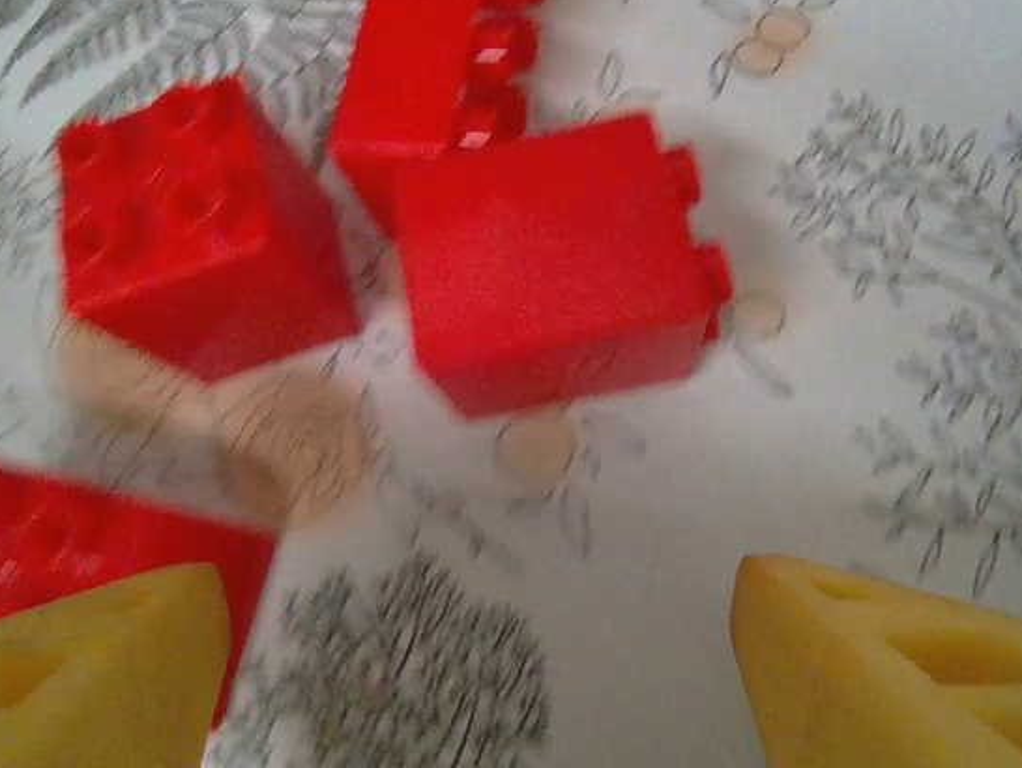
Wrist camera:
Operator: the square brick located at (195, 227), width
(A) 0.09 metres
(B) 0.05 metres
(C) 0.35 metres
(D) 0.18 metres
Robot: B
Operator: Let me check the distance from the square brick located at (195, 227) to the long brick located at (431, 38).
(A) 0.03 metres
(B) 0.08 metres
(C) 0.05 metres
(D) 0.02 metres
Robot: C
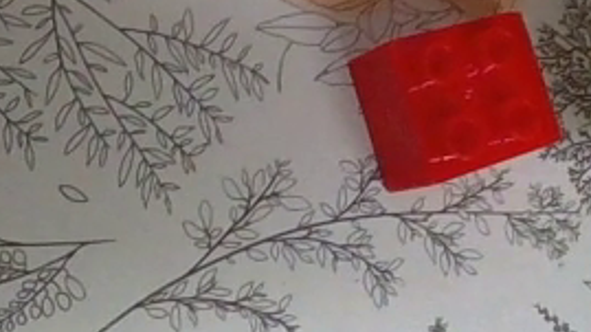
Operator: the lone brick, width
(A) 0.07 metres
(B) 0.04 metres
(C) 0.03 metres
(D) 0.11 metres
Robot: B
